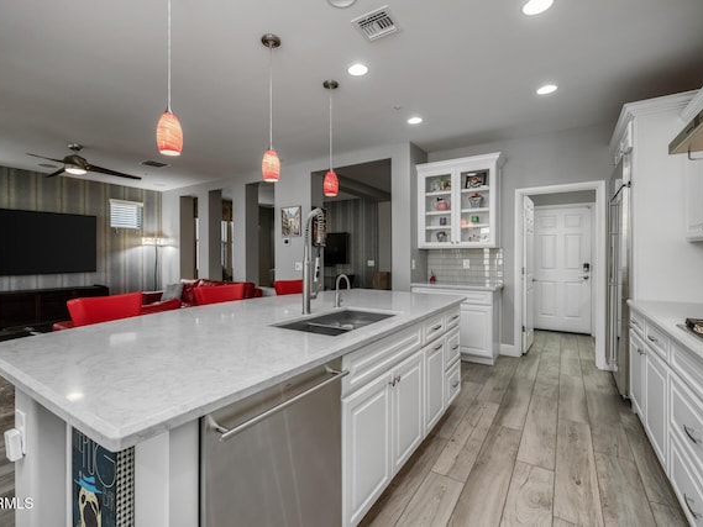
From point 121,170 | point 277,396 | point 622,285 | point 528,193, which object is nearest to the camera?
point 277,396

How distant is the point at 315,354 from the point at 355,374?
31 centimetres

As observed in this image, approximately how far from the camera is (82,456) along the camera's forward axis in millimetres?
1013

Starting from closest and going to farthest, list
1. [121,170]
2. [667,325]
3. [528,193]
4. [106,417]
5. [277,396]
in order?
[106,417], [277,396], [667,325], [528,193], [121,170]

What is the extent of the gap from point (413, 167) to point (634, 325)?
2881mm

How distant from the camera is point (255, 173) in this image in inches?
236

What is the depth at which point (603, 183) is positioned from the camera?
3.88 m

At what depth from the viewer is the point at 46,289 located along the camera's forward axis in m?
5.80

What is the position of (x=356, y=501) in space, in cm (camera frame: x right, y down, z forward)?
(2, 100, 147)

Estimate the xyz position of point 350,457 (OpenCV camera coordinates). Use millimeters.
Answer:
(-7, 787, 1416)

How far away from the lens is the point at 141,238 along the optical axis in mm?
7295

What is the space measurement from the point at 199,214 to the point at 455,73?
5.62 meters

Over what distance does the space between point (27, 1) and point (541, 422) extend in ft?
14.0

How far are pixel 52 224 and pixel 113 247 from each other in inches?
42.4

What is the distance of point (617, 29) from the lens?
2.27 m

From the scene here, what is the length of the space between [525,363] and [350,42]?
12.2 ft

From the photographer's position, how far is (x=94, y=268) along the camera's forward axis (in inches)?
257

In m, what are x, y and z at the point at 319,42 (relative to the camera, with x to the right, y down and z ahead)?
(-0.22, -1.51, 2.37)

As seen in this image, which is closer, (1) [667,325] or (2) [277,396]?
(2) [277,396]

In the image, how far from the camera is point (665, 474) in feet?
6.57

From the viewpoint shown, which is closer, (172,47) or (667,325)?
(667,325)

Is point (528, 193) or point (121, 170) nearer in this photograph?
point (528, 193)

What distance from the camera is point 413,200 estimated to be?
14.9 feet
